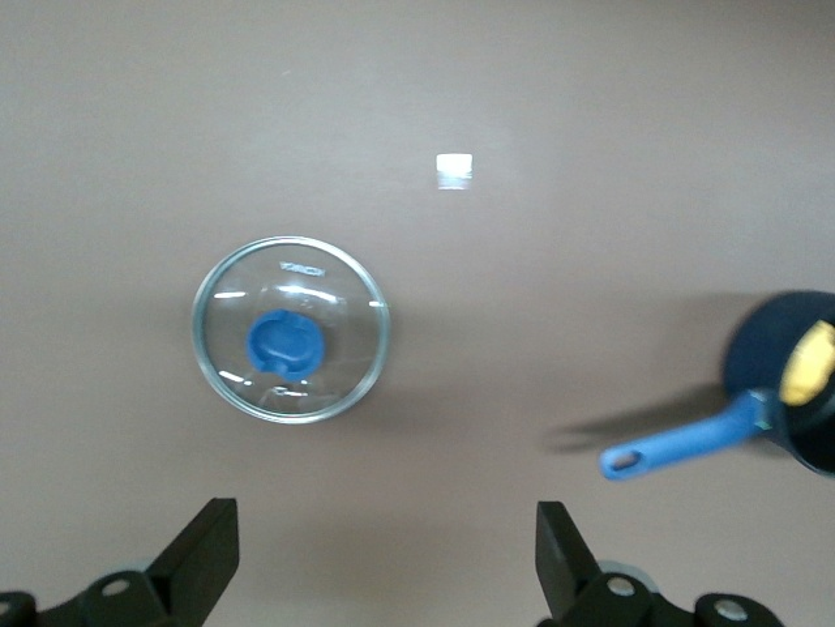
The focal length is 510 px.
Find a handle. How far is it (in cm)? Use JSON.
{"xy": [746, 417], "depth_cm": 43.4}
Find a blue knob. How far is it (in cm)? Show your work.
Position in the image: (285, 342)
Edge pixels: (250, 332), (322, 357)
Span in pixels = sqrt((322 - 250)^2 + (357 - 332)^2) = 76 px
Physical span: about 6.1 cm
Distance = focal length * physical span / span in pixels = 510 * 6.1 / 76 = 40.9 cm
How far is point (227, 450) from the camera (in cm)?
47.2
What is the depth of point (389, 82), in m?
0.43
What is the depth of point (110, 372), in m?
0.45
